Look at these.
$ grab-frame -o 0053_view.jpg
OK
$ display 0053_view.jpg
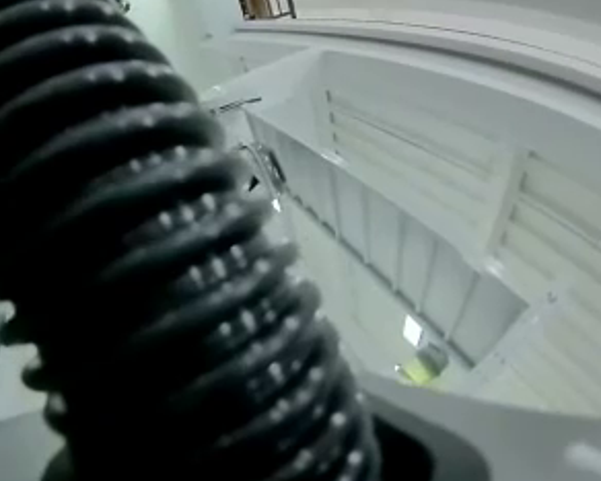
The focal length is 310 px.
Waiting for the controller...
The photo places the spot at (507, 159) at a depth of 1.53 metres.
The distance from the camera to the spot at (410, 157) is 2.51 metres.
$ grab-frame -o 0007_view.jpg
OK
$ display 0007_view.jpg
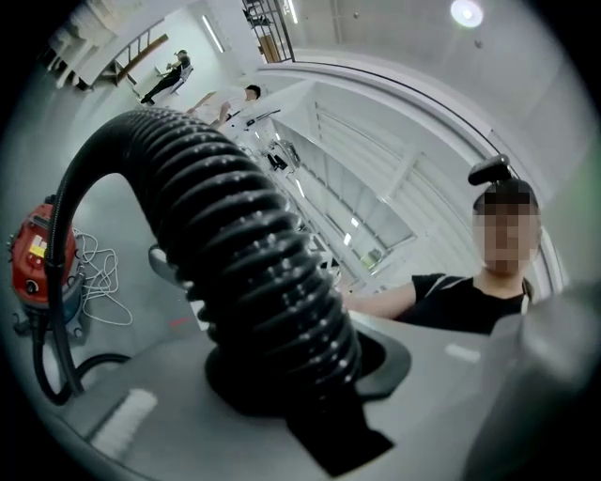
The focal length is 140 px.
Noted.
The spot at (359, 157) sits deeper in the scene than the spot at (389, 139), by 0.80 metres.
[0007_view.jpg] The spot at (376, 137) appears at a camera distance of 1.58 metres.
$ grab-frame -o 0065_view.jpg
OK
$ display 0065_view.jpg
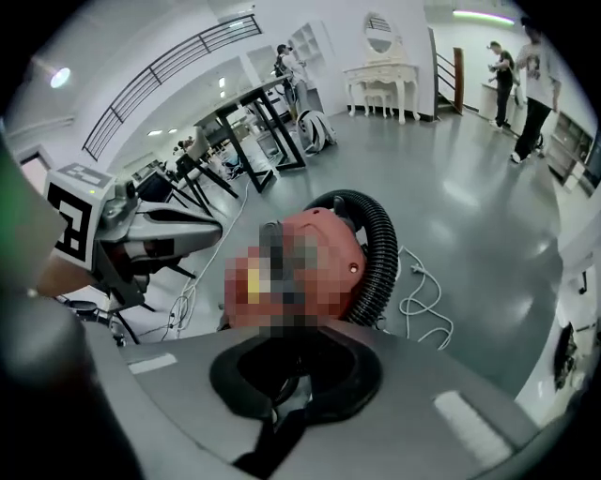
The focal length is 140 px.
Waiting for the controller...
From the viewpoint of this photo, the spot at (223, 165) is 1.91 metres away.
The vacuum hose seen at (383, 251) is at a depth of 0.17 metres.
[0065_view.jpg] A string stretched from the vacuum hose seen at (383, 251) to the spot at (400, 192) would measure 0.82 metres.
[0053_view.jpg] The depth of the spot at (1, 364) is 0.83 metres.
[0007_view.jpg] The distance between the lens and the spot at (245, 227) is 0.07 metres.
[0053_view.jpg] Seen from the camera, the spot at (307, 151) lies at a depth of 1.52 metres.
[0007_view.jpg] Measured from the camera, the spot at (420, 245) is 0.72 metres away.
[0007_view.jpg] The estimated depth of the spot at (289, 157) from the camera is 1.08 metres.
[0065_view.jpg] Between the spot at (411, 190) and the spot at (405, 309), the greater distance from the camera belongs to the spot at (411, 190).
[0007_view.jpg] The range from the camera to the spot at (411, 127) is 0.93 metres.
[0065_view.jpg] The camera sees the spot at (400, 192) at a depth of 0.74 metres.
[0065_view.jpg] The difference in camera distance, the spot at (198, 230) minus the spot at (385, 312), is -0.33 metres.
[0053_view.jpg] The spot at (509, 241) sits 2.01 metres from the camera.
